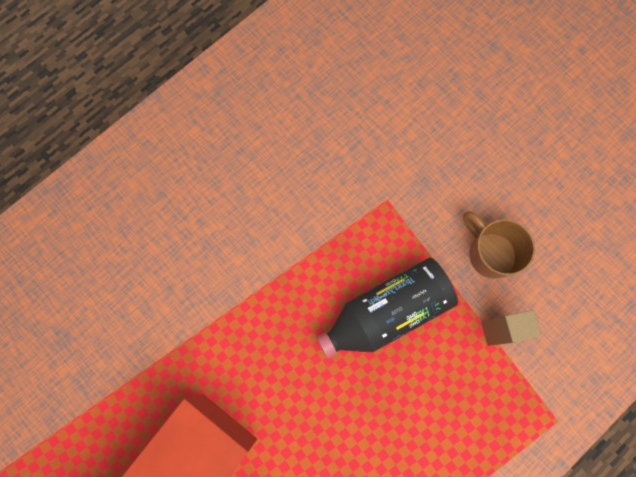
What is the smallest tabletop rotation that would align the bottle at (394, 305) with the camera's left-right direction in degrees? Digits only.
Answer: 29
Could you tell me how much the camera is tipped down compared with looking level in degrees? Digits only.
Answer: 78
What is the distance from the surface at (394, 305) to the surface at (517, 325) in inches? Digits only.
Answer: 5.5
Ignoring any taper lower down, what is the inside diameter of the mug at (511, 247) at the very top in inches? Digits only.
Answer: 2.6
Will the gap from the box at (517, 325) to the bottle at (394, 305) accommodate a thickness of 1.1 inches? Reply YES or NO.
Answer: YES
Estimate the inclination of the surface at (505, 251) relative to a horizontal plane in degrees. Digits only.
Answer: 0
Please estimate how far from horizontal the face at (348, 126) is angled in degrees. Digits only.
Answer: 0
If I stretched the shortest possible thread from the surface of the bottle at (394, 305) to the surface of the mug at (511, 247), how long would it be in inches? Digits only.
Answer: 2.0
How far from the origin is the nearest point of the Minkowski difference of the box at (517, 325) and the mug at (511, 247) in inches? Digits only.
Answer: 1.8
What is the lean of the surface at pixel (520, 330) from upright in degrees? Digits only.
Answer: 90
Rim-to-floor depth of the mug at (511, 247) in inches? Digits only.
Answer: 2.2
